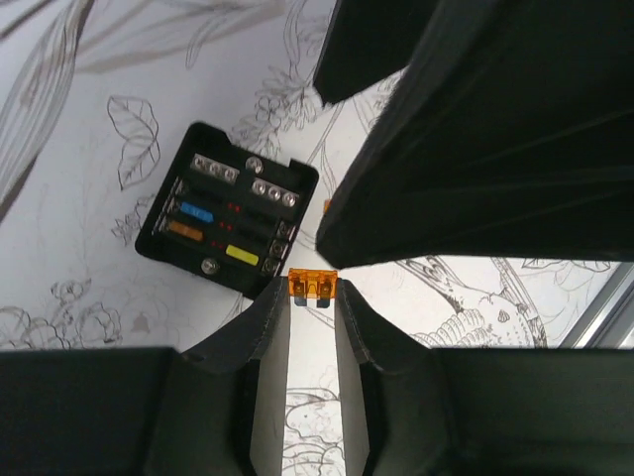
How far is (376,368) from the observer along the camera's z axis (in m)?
0.064

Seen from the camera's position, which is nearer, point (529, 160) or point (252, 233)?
point (529, 160)

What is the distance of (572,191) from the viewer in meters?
0.078

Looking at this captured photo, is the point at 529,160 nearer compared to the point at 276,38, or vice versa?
the point at 529,160

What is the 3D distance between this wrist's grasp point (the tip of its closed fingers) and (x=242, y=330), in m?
0.059

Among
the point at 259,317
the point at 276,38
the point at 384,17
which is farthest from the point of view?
the point at 276,38

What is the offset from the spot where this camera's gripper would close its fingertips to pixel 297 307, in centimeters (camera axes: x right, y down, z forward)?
(-0.7, 2.8, 11.0)

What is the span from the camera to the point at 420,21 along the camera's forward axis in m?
0.129

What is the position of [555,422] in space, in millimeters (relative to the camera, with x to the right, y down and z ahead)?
(19, 15, 31)

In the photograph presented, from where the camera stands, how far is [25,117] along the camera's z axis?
10.27 inches

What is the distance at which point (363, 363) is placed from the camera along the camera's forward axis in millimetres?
74

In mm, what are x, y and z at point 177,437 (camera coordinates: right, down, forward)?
(-16, 22, 43)

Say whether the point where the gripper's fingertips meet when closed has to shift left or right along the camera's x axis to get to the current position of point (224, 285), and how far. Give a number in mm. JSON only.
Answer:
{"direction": "left", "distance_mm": 53}

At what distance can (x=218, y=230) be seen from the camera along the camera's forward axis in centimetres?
23.7

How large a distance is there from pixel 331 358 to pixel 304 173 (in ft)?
0.403

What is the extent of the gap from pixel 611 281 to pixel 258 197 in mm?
260

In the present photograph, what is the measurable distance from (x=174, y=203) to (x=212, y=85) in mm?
95

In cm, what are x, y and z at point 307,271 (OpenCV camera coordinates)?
(-0.4, 1.2, 14.7)

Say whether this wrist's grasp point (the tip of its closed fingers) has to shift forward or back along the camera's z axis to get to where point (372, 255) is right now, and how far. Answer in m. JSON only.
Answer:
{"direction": "back", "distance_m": 0.050}

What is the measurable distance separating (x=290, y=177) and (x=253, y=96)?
0.228 ft

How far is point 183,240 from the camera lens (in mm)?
233

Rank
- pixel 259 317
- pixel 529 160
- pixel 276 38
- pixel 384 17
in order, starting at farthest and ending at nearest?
pixel 276 38 > pixel 384 17 > pixel 259 317 > pixel 529 160

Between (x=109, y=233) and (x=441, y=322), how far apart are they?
0.761 feet

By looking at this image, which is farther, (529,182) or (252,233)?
(252,233)

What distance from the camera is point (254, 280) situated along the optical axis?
0.789ft

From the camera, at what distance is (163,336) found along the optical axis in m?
0.252

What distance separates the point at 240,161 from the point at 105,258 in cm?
11.0
